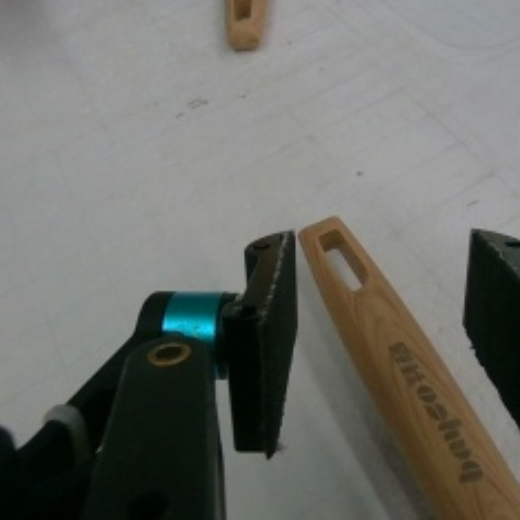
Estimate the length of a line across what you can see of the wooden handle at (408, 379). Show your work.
Real size: about 2.1 cm
Edges: (376, 400), (440, 360)
Size in pixels = sqrt((440 - 376)^2 + (400 - 360)^2) = 75 px
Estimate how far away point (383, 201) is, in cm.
18.3
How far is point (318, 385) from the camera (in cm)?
14.8
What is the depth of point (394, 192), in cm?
18.4
